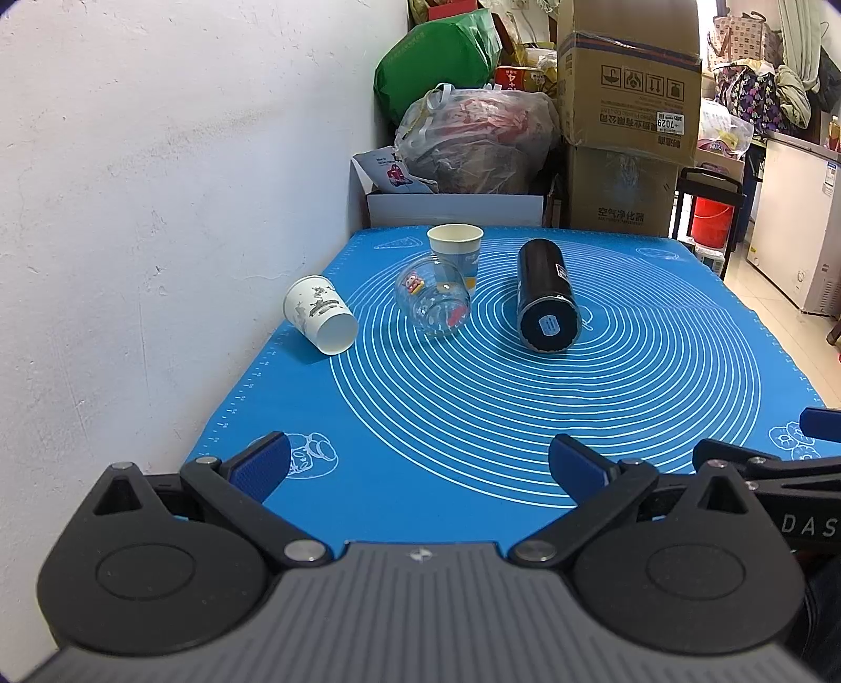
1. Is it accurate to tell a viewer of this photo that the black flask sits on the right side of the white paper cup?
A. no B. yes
B. yes
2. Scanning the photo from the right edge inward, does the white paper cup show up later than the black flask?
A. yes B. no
A. yes
